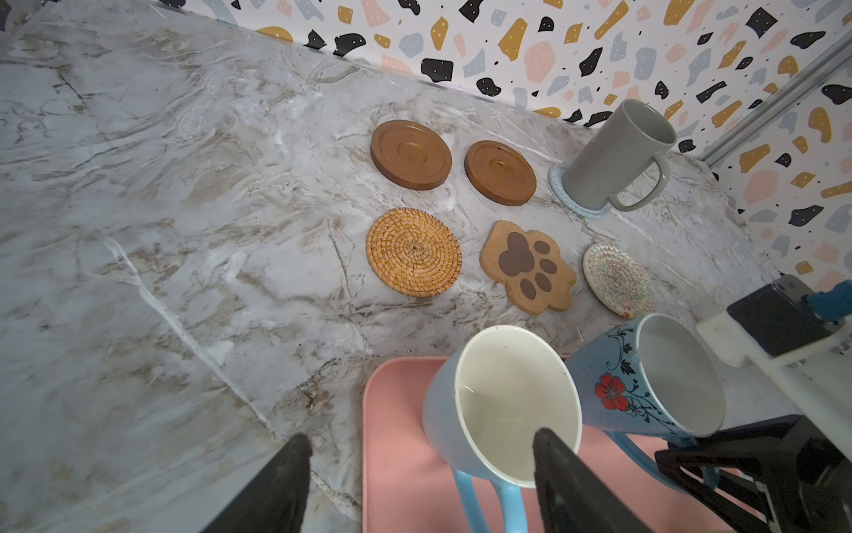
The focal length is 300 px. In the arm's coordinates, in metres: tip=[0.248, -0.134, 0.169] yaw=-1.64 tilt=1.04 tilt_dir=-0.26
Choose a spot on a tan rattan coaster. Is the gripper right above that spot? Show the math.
Tan rattan coaster: pixel (412, 247)
Going straight down, the gripper lands at: (359, 459)
Offset right in the image ≈ 0.039 m
Offset up in the image ≈ 0.187 m
Image right, in the arm's axes = (cos(yaw), sin(yaw)) = (cos(-1.64), sin(-1.64)) = (-0.069, -0.998)
Image up, in the arm's axes = (-sin(yaw), cos(yaw)) = (0.998, -0.069)
Move = offset right * image right + offset up * image up = 0.039 * (-0.069, -0.998) + 0.187 * (0.998, -0.069) = (0.184, -0.052) m
New position = tip + move = (0.248, -0.134) + (0.184, -0.052) = (0.432, -0.186) m
Length of the move = sqrt(0.184^2 + (-0.052)^2) = 0.191 m
Lined up (within 0.02 m)? 0.191 >= 0.02, so no
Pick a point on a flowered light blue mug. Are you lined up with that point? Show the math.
Flowered light blue mug: pixel (622, 391)
Going straight down, the gripper lands at: (359, 459)
Offset right in the image ≈ 0.172 m
Offset up in the image ≈ 0.038 m
Image right, in the arm's axes = (cos(yaw), sin(yaw)) = (cos(-1.64), sin(-1.64)) = (-0.069, -0.998)
Image up, in the arm's axes = (-sin(yaw), cos(yaw)) = (0.998, -0.069)
Move = offset right * image right + offset up * image up = 0.172 * (-0.069, -0.998) + 0.038 * (0.998, -0.069) = (0.026, -0.174) m
New position = tip + move = (0.248, -0.134) + (0.026, -0.174) = (0.274, -0.308) m
Length of the move = sqrt(0.026^2 + (-0.174)^2) = 0.176 m
Lined up (within 0.02 m)? 0.176 >= 0.02, so no
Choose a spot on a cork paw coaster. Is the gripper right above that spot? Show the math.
Cork paw coaster: pixel (522, 261)
Going straight down, the gripper lands at: (359, 459)
Offset right in the image ≈ 0.174 m
Offset up in the image ≈ 0.193 m
Image right, in the arm's axes = (cos(yaw), sin(yaw)) = (cos(-1.64), sin(-1.64)) = (-0.069, -0.998)
Image up, in the arm's axes = (-sin(yaw), cos(yaw)) = (0.998, -0.069)
Move = offset right * image right + offset up * image up = 0.174 * (-0.069, -0.998) + 0.193 * (0.998, -0.069) = (0.181, -0.187) m
New position = tip + move = (0.248, -0.134) + (0.181, -0.187) = (0.429, -0.321) m
Length of the move = sqrt(0.181^2 + (-0.187)^2) = 0.260 m
Lined up (within 0.02 m)? 0.260 >= 0.02, so no
